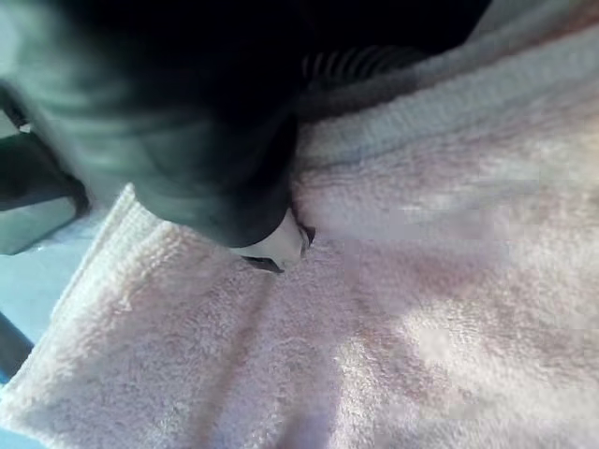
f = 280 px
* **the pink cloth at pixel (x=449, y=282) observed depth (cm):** 11.2
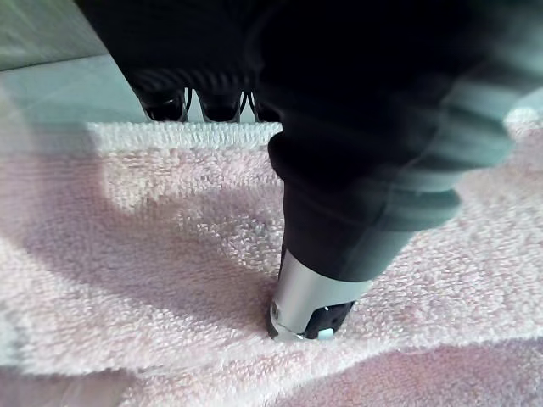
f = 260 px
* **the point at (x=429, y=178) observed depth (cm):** 6.5
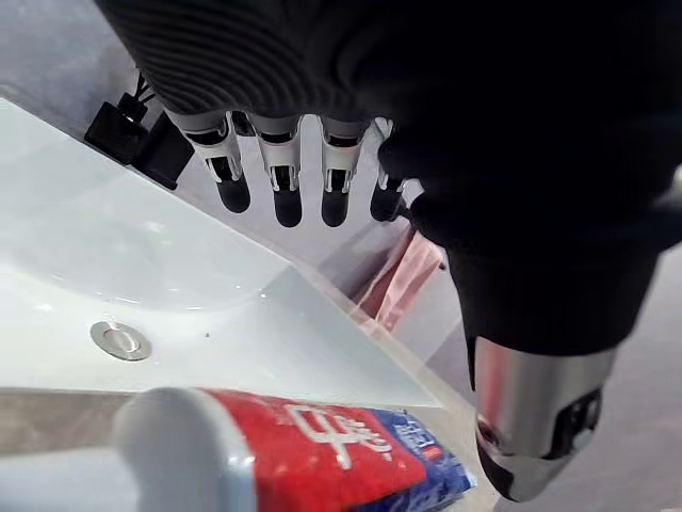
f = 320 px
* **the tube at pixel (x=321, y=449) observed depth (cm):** 7.3
